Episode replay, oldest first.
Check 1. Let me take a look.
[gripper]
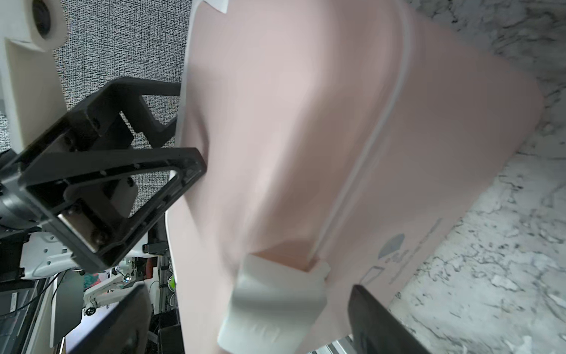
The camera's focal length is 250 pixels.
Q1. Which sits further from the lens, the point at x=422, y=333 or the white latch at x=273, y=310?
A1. the point at x=422, y=333

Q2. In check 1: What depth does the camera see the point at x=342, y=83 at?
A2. 6.5 cm

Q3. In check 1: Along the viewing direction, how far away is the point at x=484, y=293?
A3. 17.5 cm

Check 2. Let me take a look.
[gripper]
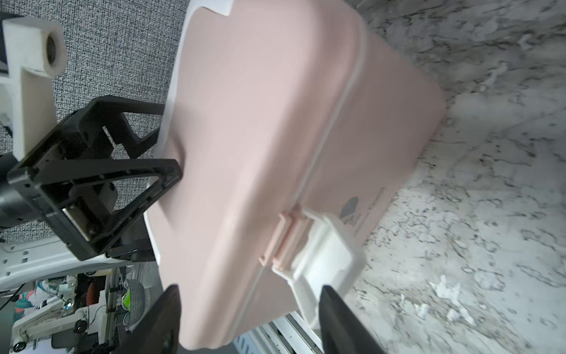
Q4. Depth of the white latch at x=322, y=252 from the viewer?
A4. 12.8 cm

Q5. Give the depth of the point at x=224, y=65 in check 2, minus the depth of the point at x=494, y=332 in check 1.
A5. -3.9 cm

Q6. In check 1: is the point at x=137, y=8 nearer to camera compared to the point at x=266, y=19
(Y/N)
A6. N

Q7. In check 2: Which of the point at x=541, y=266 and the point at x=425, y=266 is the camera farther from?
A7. the point at x=425, y=266

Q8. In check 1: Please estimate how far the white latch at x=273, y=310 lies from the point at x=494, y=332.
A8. 15.3 cm

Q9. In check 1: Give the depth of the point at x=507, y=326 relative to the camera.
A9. 16.8 cm

